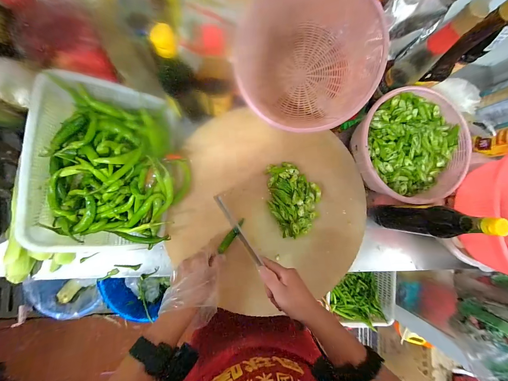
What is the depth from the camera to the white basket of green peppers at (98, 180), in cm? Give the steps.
Opposite edges: (70, 71), (70, 251)
Real size across the line of sight: about 33.8 cm
Size in pixels = 251 - 71 = 180 px
Focal length: about 220 px
Distance from the camera = focal length * real size / size in pixels = 220 * 33.8 / 180 = 41.3 cm
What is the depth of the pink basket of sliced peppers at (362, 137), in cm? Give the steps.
Opposite edges: (349, 144), (472, 144)
Real size across the line of sight: about 28.5 cm
Size in pixels = 472 - 349 = 123 px
Distance from the camera = focal length * real size / size in pixels = 220 * 28.5 / 123 = 51.0 cm
